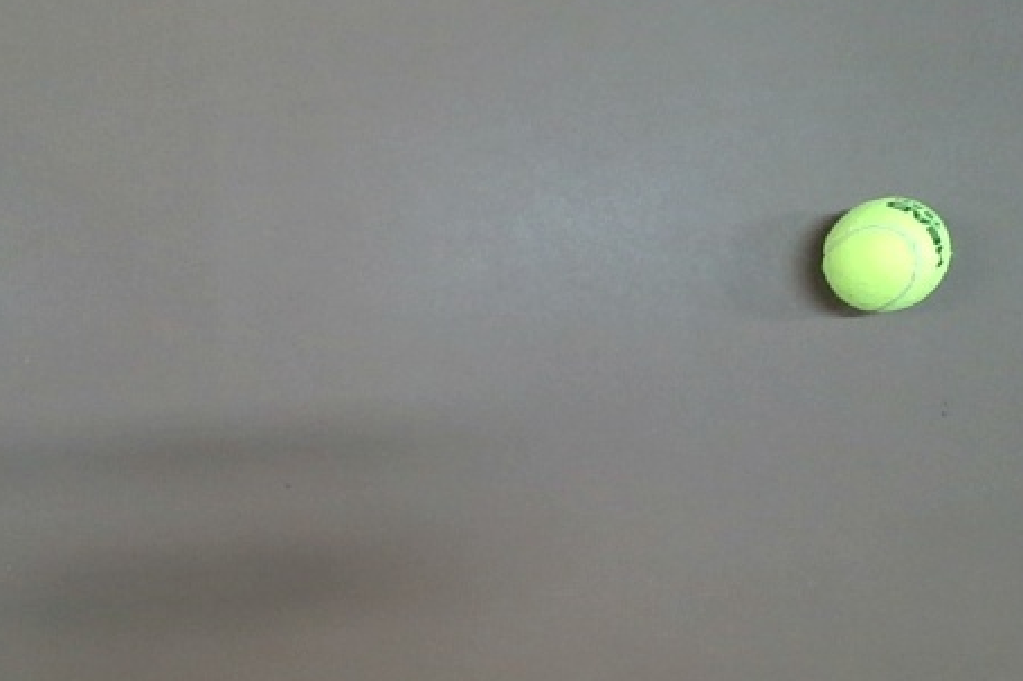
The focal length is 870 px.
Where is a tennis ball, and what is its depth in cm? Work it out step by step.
Location: (889, 248)
Edges: (888, 198), (888, 311)
Apparent size = 311 − 198 = 113 px
Real size ≈ 6.4 cm
Distance = focal length × real size / apparent size = 870 × 6.4 / 113 = 49.3 cm
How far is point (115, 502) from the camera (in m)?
0.60
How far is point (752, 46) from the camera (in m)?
0.53
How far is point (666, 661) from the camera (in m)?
0.59
